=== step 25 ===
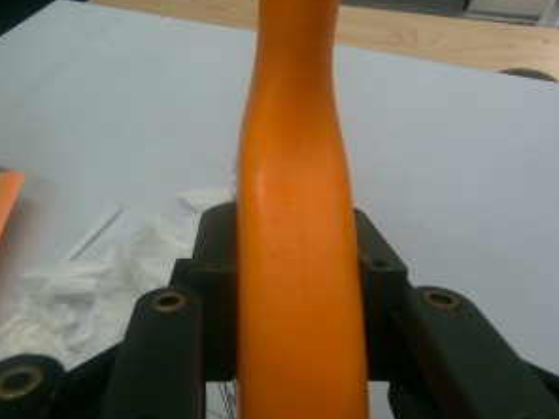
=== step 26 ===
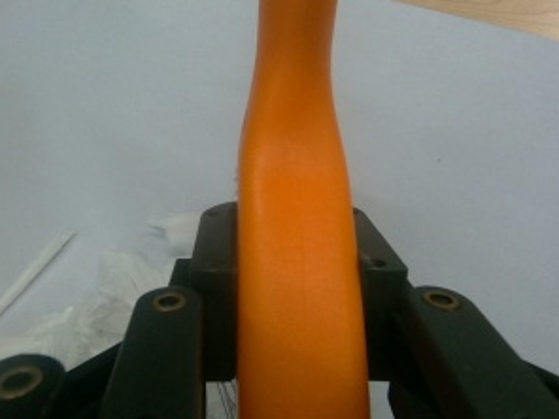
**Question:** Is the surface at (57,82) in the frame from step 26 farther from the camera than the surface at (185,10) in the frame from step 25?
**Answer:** no

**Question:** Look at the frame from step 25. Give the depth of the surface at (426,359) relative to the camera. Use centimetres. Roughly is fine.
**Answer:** about 6 centimeters

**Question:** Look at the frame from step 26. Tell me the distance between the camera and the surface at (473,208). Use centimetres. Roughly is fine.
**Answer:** about 18 centimeters

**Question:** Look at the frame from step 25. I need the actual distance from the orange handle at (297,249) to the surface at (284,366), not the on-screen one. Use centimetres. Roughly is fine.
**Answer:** about 2 centimeters

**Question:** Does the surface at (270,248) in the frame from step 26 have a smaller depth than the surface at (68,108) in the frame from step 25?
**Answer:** yes

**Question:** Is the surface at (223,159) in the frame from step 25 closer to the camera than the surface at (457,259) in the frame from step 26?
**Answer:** no

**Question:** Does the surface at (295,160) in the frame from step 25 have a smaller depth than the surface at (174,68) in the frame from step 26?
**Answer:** yes

